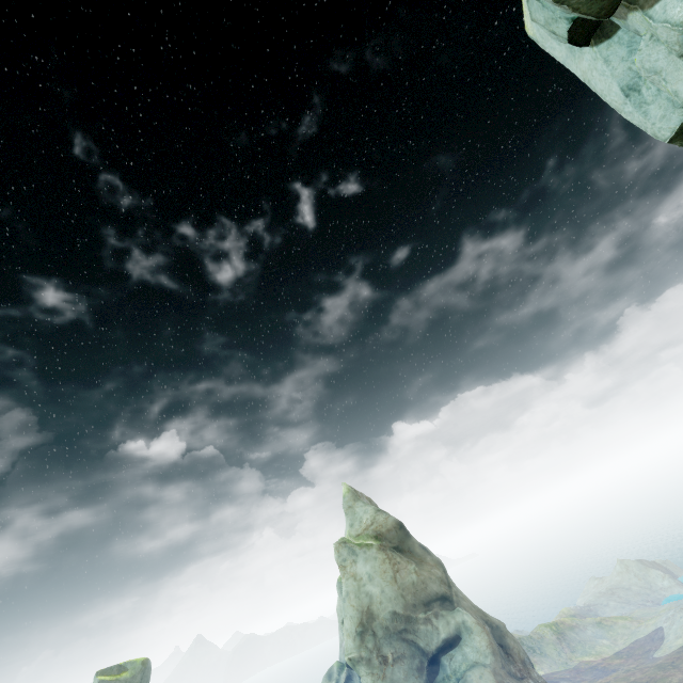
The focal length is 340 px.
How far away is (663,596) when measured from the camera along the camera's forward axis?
65562 millimetres

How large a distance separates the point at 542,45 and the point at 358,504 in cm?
4651

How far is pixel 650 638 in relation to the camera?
47.1 metres

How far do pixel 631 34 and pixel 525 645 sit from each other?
75975 millimetres

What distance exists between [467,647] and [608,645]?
37.2m

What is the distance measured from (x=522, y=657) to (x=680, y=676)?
1911cm

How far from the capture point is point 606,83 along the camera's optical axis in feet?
22.2

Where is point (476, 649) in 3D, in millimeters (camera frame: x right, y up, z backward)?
(12465, -28427, -31531)

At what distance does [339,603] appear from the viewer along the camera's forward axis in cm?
4281

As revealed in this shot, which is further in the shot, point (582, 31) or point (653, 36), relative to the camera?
point (582, 31)

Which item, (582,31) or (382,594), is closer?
(582,31)

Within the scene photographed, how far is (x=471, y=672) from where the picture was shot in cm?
2955

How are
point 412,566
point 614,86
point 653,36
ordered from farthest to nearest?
1. point 412,566
2. point 614,86
3. point 653,36

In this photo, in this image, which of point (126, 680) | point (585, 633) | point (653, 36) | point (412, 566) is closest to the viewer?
point (653, 36)

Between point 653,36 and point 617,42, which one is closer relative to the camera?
point 653,36

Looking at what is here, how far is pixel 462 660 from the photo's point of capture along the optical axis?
3167 centimetres

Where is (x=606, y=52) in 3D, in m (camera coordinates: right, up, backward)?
(5.02, 5.46, -6.46)

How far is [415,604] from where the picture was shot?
35.1 meters

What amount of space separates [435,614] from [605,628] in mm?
41599

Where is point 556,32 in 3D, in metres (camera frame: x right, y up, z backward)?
(4.15, 5.96, -6.59)

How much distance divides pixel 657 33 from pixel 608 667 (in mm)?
68755

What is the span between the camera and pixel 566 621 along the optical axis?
187 feet

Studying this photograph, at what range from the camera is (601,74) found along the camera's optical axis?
6777 mm
